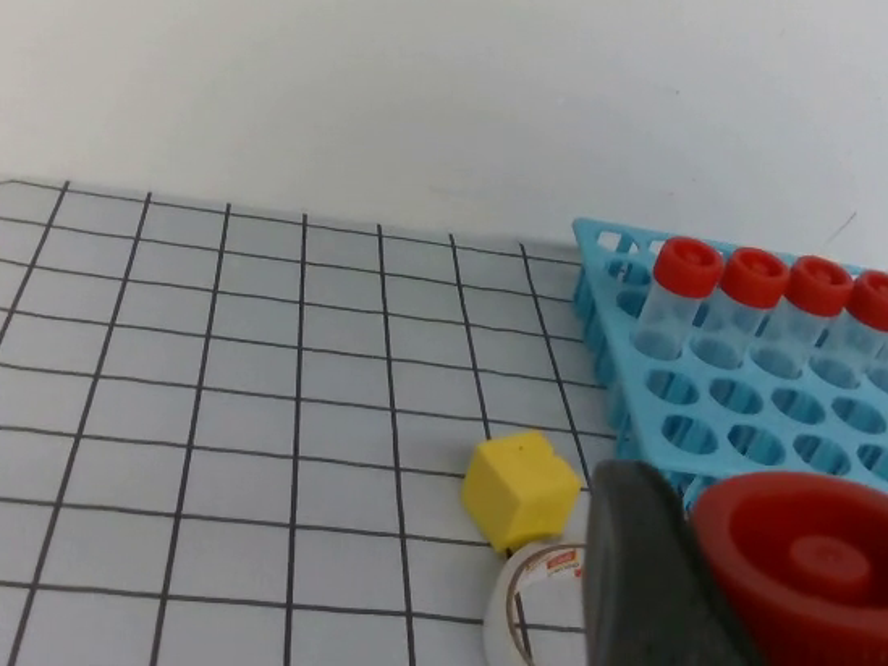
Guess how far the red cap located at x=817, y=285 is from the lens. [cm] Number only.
49.7
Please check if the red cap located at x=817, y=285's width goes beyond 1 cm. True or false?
true
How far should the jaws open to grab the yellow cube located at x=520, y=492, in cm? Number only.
5.6
